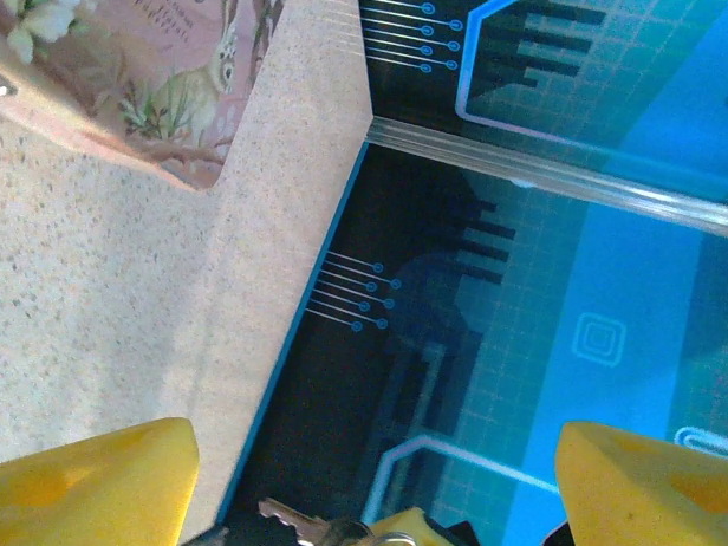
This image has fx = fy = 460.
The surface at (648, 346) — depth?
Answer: About 73.5 cm from the camera.
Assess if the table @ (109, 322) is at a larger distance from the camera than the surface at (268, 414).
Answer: no
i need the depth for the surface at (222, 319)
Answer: About 49.8 cm.
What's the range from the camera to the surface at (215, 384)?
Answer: I'd say 52.9 cm.
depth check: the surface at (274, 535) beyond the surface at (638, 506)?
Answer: yes
